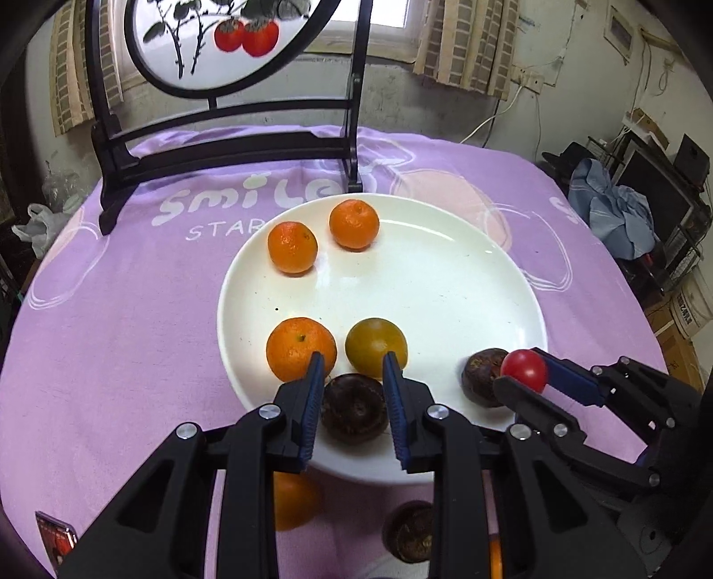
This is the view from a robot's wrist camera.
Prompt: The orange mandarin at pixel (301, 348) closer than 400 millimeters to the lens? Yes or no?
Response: yes

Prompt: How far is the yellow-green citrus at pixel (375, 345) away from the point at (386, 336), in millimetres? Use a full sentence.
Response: The point at (386, 336) lies at a distance from the yellow-green citrus at pixel (375, 345) of about 9 millimeters.

